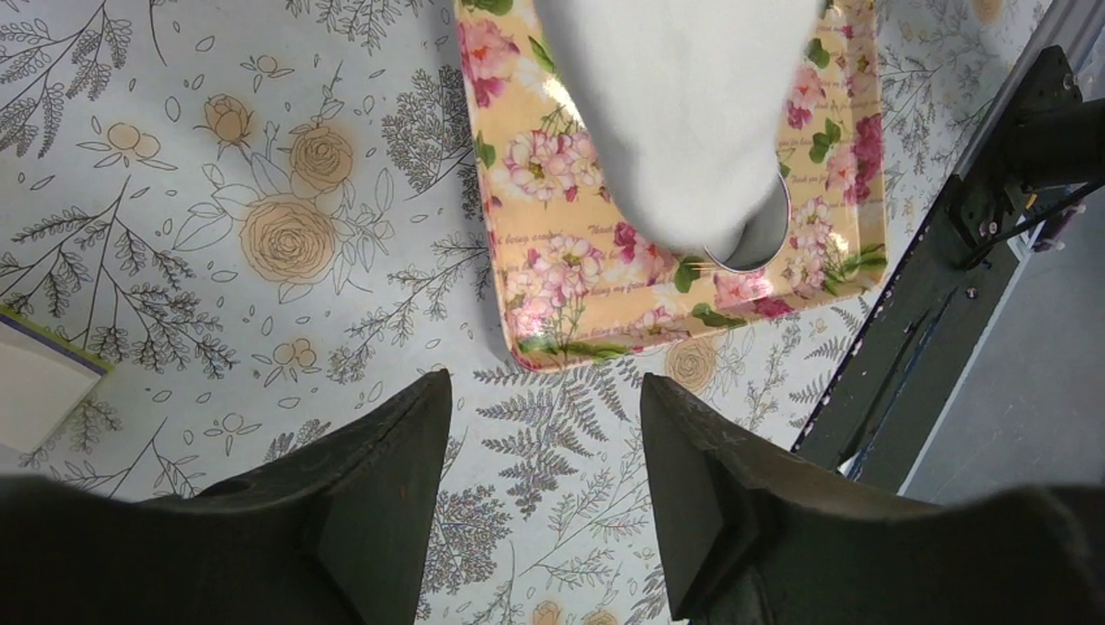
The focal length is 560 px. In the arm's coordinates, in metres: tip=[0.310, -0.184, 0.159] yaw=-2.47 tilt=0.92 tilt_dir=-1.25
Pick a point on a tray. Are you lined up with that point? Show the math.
Tray: at (603, 298)
Where the gripper would land, going straight down: (429, 347)
Offset right in the picture: about 0.098 m
Offset up in the picture: about 0.025 m
Picture right, in the arm's axes = (cos(yaw), sin(yaw)) = (cos(-2.47), sin(-2.47)) = (-0.783, -0.622)
Picture up, in the arm's axes = (-sin(yaw), cos(yaw)) = (0.622, -0.783)
Move = offset right * picture right + offset up * picture up = 0.098 * (-0.783, -0.622) + 0.025 * (0.622, -0.783) = (-0.061, -0.081) m
Goal = tip + move = (0.310, -0.184) + (-0.061, -0.081) = (0.249, -0.265) m
Distance to move = sqrt((-0.061)^2 + (-0.081)^2) = 0.101 m
Lined up (within 0.02 m)? 0.101 >= 0.02, so no
